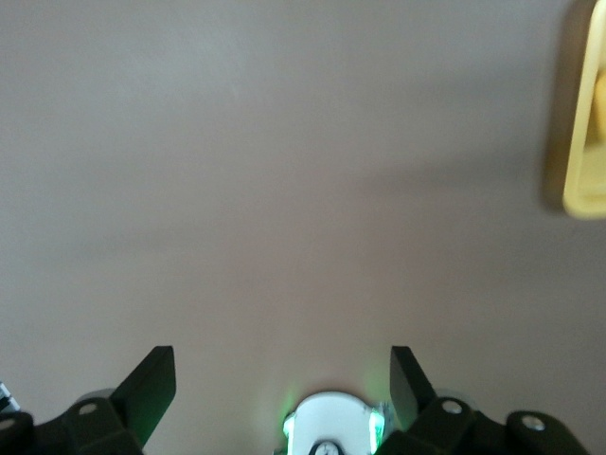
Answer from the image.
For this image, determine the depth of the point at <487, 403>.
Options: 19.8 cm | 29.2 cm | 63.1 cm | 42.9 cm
63.1 cm
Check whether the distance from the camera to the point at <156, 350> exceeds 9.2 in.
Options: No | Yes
No
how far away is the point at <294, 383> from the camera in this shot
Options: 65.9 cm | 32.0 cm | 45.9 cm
65.9 cm
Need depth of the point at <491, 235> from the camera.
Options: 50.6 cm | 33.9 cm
50.6 cm
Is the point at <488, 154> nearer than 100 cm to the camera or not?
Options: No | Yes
Yes
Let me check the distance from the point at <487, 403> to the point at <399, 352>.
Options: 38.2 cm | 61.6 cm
61.6 cm
